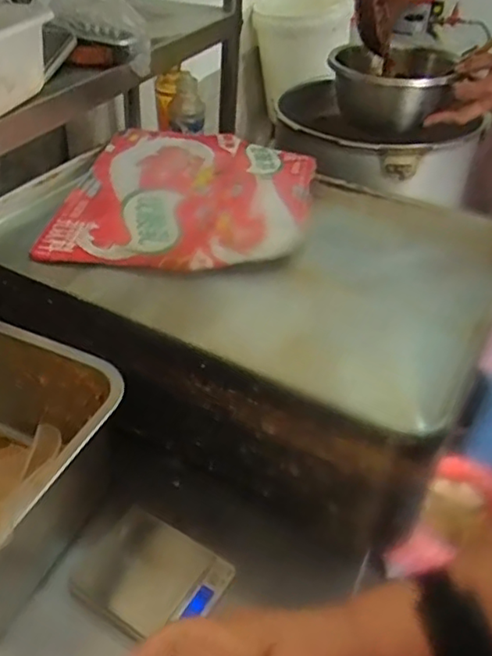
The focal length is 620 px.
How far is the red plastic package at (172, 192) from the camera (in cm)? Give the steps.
Edge pixels: (67, 195), (309, 212)
Actual span ≈ 32.6 cm
Span in pixels = √((309 − 67)² + (212 − 195)²) = 243 px
Distance = focal length × actual span ÷ span in pixels = 620 × 32.6 ÷ 243 = 83.2 cm
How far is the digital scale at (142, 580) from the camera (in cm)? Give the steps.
Edge pixels: (98, 542), (206, 614)
Actual span ≈ 12.2 cm
Span in pixels = √((206 − 98)² + (614 − 542)²) = 130 px
Distance = focal length × actual span ÷ span in pixels = 620 × 12.2 ÷ 130 = 58.2 cm
